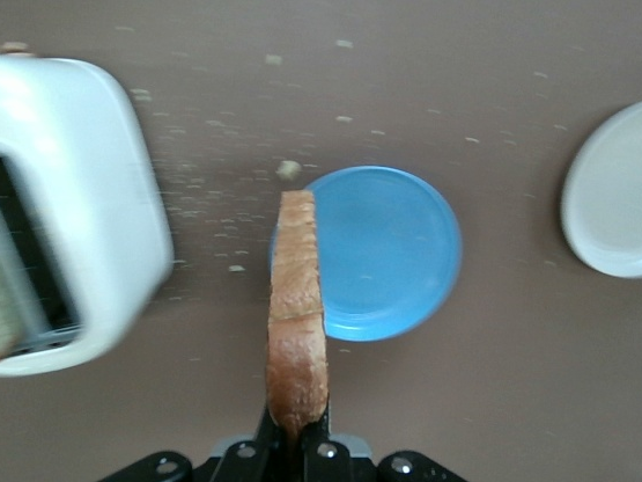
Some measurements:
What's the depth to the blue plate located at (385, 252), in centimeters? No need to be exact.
49 cm
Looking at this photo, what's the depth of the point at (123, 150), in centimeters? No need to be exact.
38 cm
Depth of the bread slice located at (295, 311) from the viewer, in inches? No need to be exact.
5 in
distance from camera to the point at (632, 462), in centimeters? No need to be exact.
64 cm
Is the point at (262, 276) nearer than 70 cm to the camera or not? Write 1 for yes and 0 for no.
1
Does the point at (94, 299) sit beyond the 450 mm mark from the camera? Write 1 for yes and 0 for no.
0
